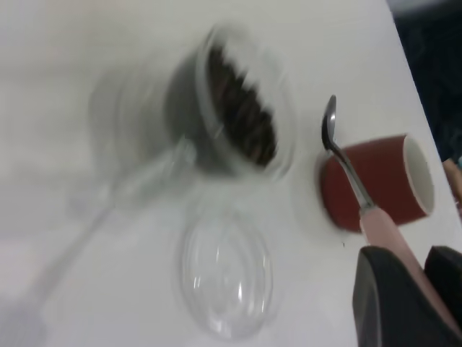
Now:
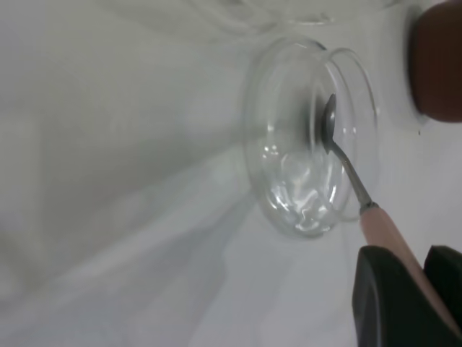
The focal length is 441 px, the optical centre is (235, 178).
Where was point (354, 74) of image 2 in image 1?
[271, 215]
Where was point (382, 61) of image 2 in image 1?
[297, 199]
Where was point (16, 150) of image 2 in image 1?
[43, 312]
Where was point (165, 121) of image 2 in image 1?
[126, 279]
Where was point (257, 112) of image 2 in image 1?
[190, 259]
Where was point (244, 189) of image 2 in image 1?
[185, 312]
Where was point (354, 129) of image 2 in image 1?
[276, 253]
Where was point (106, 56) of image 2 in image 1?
[89, 251]
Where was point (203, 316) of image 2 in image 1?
out of view
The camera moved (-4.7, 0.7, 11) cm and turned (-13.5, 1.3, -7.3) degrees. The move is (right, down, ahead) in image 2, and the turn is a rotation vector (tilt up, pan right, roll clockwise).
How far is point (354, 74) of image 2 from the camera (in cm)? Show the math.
Match in image 1: (271, 215)
Lens distortion: small
Without the rotation = (271, 215) rotated by (13.5, -1.3, 7.3) degrees = (263, 114)
Shift in x = 263 - 354 = -91 px
Pixels from centre = 263 - 235 = 28 px
Depth = (focal length * move right - pixels from centre * move ahead) / shift = (441 * (-4.7) - 28 * 11) / (-91) = (-2072.7 - 308) / (-91) = -2380.7 / (-91) = 26.2 cm
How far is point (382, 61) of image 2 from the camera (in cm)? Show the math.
Match in image 1: (297, 199)
Lens distortion: small
Without the rotation = (297, 199) rotated by (13.5, -1.3, 7.3) degrees = (291, 102)
Shift in x = 291 - 382 = -91 px
Pixels from centre = 291 - 235 = 56 px
Depth = (focal length * move right - pixels from centre * move ahead) / shift = (441 * (-4.7) - 56 * 11) / (-91) = (-2072.7 - 616) / (-91) = -2688.7 / (-91) = 29.5 cm
